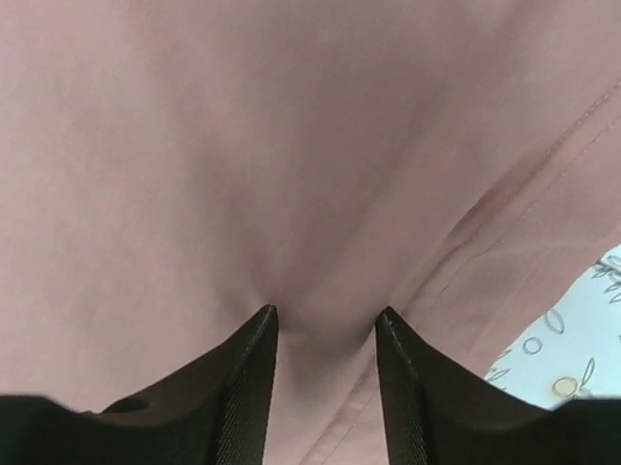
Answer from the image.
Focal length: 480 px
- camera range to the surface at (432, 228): 0.14 m.
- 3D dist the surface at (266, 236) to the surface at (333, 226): 0.02 m.
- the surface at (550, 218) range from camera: 0.14 m.
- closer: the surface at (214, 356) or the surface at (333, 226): The surface at (214, 356).
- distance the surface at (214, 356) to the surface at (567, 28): 0.12 m.
